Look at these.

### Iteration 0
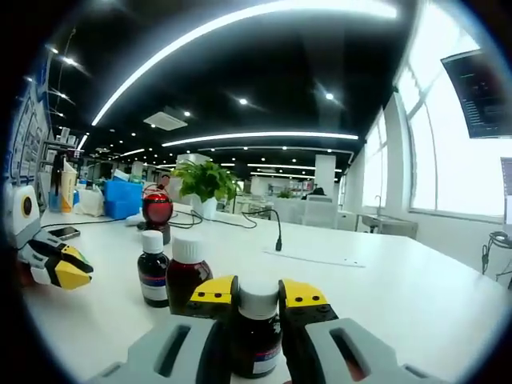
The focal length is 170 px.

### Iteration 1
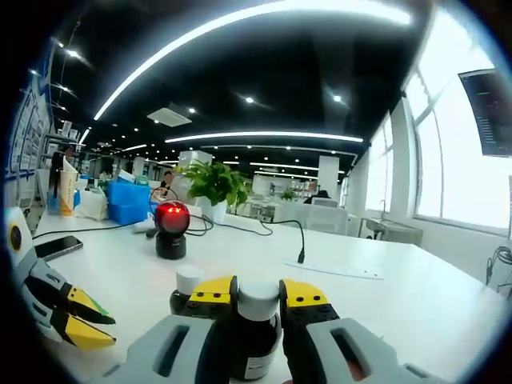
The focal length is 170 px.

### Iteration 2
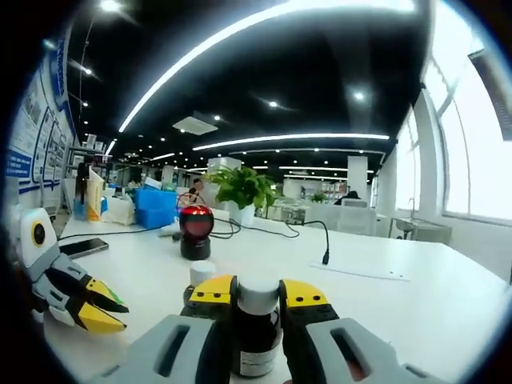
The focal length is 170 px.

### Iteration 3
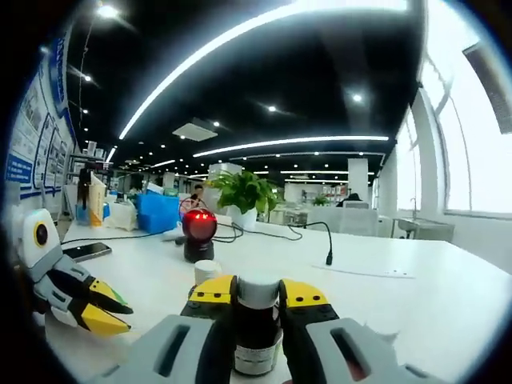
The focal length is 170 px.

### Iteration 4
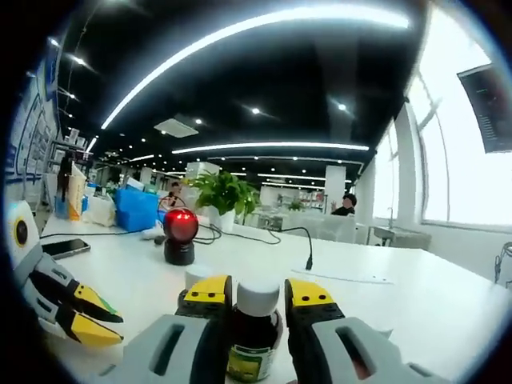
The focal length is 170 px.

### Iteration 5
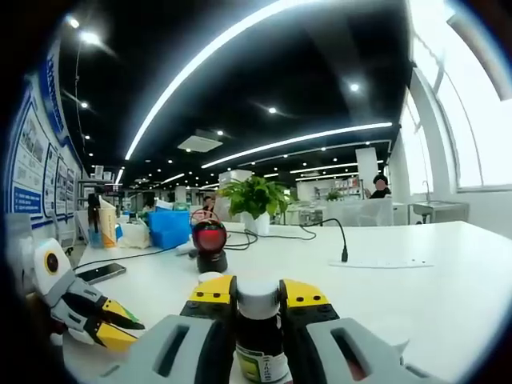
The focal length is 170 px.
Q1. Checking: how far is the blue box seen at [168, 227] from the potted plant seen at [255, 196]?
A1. ~0.43 meters

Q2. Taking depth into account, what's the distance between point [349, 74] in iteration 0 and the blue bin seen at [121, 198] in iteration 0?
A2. ~3.12 meters

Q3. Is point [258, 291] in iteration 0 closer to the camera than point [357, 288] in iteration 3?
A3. yes

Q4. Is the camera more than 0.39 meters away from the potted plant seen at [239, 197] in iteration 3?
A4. yes

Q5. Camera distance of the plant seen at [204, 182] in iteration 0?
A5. ~0.81 meters

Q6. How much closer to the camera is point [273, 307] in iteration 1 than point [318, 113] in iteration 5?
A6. 3.00 meters

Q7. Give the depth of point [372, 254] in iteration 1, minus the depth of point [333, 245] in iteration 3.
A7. -0.10 meters

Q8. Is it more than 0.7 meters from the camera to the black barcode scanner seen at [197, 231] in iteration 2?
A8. no

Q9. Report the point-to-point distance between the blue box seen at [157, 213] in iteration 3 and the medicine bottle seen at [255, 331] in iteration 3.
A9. ~0.60 meters

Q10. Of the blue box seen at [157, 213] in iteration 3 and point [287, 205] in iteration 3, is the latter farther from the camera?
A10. yes

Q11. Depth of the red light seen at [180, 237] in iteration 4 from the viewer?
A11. ~0.35 meters

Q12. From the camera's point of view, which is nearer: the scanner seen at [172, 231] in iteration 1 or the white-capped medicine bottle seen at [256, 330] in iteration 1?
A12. the white-capped medicine bottle

